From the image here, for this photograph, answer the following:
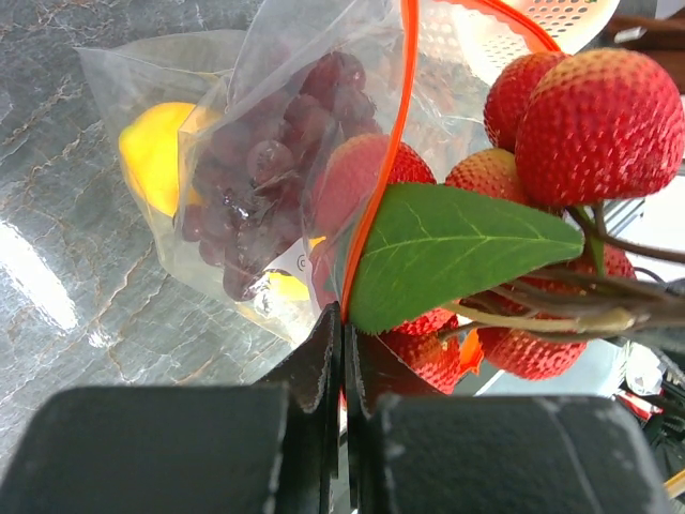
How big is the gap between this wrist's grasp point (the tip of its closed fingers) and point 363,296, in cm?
3.6

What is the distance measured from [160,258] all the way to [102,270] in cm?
3.6

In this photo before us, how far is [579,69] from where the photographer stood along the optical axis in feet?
0.34

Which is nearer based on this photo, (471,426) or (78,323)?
(471,426)

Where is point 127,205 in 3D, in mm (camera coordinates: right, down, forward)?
(-142, -35, 269)

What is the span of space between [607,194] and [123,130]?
258 mm

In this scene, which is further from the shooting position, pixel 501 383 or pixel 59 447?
pixel 501 383

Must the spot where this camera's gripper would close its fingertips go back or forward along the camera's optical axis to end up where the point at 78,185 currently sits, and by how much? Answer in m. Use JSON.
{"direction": "forward", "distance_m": 0.100}

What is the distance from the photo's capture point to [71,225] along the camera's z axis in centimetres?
25.3

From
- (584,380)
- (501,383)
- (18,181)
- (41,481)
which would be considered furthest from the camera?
(584,380)

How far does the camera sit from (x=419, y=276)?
0.10 metres

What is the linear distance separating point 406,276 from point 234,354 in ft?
0.92

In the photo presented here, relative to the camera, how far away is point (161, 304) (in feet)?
0.99

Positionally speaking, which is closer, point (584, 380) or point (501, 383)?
point (501, 383)

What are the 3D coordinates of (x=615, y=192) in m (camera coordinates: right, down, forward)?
(0.070, -0.017, 0.109)

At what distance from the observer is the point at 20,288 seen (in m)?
0.25

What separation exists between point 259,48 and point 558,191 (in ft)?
0.76

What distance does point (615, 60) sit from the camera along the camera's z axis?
102 millimetres

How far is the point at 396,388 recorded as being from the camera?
0.261ft

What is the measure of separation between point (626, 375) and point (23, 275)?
1.17 m

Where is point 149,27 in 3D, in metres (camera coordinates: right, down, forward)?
(-0.118, -0.137, 0.245)

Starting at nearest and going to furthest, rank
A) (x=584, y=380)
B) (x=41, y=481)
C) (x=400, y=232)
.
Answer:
(x=41, y=481)
(x=400, y=232)
(x=584, y=380)

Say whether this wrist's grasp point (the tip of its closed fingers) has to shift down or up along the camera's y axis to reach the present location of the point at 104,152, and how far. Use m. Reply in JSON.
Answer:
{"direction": "up", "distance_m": 0.083}

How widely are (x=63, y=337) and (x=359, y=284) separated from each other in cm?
24.8

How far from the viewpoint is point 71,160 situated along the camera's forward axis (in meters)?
0.24

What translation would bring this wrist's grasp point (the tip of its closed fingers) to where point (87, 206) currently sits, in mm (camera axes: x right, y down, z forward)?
(-159, -51, 106)

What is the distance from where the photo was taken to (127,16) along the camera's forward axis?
9.36 inches
